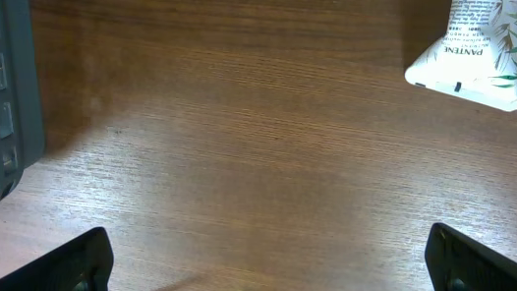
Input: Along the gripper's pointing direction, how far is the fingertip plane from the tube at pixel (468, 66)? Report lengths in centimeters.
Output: 13.1 cm more.
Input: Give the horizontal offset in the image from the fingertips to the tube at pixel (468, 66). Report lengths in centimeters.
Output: 12.7 cm to the right.
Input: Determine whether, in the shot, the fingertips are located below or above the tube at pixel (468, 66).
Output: The fingertips appear below the tube at pixel (468, 66) in the shot.
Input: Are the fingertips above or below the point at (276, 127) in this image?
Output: In the image, the fingertips are below the point at (276, 127).
